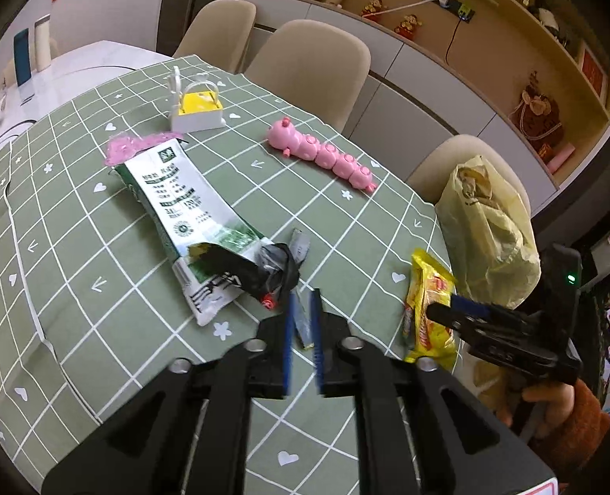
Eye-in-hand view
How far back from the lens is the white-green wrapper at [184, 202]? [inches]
6.4 in
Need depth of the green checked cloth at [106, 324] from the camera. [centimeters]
12.5 cm
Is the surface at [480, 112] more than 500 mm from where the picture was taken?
yep
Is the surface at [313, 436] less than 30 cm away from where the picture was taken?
yep
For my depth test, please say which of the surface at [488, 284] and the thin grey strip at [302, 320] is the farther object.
the surface at [488, 284]
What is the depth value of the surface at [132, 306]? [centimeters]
14.0 cm
